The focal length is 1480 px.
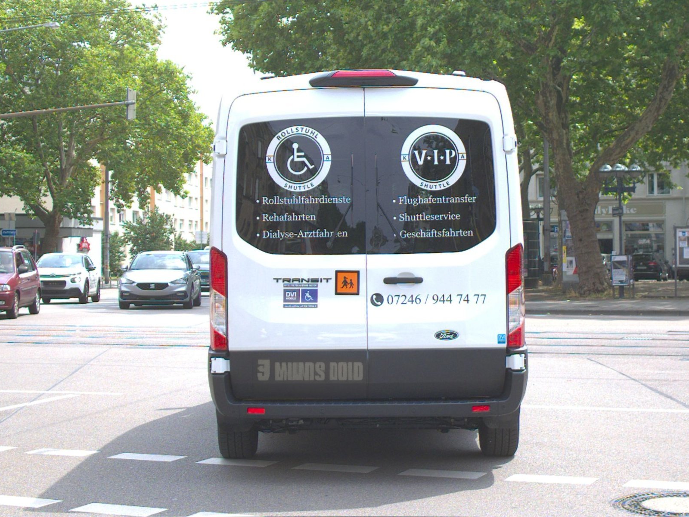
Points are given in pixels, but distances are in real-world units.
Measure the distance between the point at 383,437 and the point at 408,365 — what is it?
3.70ft

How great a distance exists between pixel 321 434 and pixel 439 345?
4.06 feet

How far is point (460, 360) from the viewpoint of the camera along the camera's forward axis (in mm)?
8536

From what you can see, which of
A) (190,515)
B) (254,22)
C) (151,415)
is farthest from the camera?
(254,22)

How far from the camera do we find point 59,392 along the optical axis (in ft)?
48.4

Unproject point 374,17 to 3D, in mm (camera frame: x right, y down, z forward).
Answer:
(793, -6368, 39222)

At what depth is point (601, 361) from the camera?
57.2 feet

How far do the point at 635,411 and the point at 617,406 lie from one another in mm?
330

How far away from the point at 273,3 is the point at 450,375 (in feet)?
115

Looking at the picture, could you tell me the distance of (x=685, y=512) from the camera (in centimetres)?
803

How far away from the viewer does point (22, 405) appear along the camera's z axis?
44.8 ft

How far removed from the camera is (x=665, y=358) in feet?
57.8

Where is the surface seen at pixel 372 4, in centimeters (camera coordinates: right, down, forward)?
(76, -689, 4038)

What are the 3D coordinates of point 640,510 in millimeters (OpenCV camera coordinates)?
(1621, 1365, 8067)

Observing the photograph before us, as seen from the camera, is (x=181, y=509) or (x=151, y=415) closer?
(x=181, y=509)

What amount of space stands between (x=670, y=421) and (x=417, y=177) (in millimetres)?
4264

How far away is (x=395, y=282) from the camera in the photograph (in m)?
8.69

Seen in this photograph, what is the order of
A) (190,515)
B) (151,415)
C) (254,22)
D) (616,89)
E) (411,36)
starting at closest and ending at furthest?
1. (190,515)
2. (151,415)
3. (411,36)
4. (254,22)
5. (616,89)

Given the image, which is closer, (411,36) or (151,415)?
(151,415)

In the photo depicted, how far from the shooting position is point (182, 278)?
35.7 meters

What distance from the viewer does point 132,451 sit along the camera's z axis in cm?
1052

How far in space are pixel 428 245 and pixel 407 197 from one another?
0.99 feet
